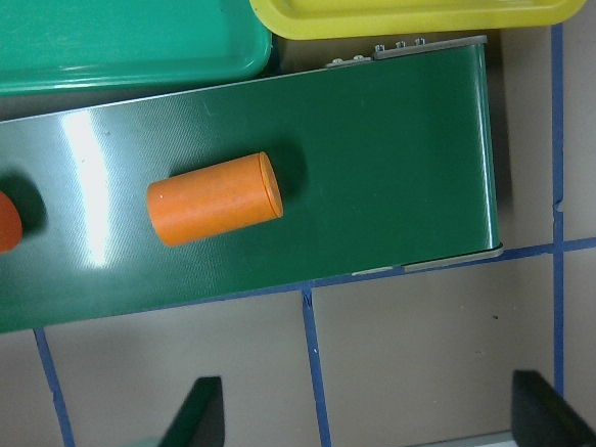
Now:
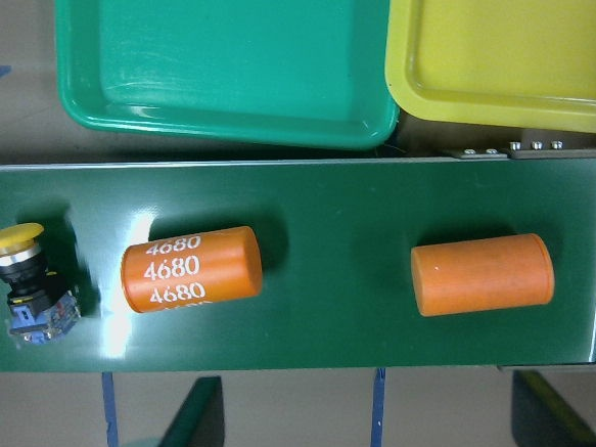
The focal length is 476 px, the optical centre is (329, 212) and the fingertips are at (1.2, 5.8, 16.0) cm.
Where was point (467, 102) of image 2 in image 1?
[335, 17]
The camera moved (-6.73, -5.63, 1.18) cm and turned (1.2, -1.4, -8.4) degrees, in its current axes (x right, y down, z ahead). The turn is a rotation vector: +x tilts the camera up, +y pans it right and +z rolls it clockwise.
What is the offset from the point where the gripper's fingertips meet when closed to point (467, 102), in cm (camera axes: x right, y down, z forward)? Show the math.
In image 1: (335, 17)
Lens distortion: small
Corrected for the turn = (335, 17) rotated by (-1.2, 1.4, 8.4) degrees = (374, 32)
Disparity in x = 374 - 467 = -93 px
Pixels from centre = 374 - 329 = 45 px
Depth = (focal length * move right - pixels from centre * move ahead) / disparity = (476 * (-6.73) - 45 * 1.18) / (-93) = (-3203.48 - 53.1) / (-93) = -3256.58 / (-93) = 35.0 cm
Right of the camera = (x - centre x) * depth / focal length = (467 - 329) * 35.0 / 476 = 10.1 cm
Down from the camera = (y - centre y) * depth / focal length = (102 - 212) * 35.0 / 476 = -8.1 cm
From the fingertips = (right, down, depth) - fingertips = (10.1, -8.1, 35.0) - (1.2, 5.8, 16.0) = (8.9, -13.9, 19.0) cm
Between the fingers? no
